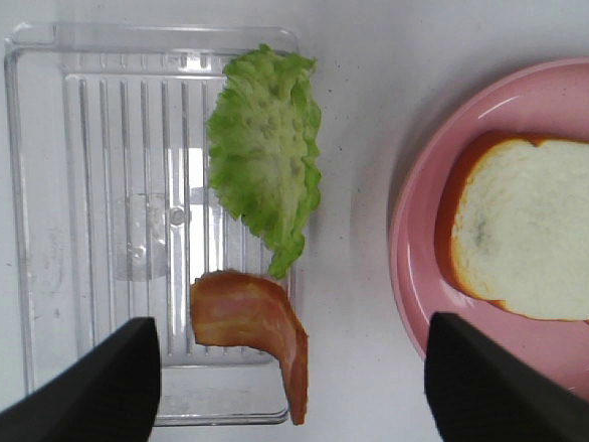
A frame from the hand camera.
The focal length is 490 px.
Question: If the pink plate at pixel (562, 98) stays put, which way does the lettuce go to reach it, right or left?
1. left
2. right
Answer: 2.

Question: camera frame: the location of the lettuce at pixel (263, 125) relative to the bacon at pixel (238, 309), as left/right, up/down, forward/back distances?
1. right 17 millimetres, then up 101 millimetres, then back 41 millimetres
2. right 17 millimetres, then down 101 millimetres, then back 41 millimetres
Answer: 1.

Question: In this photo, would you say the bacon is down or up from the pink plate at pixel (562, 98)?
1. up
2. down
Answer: 2.

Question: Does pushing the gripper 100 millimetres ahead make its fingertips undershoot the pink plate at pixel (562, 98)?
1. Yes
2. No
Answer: 1.

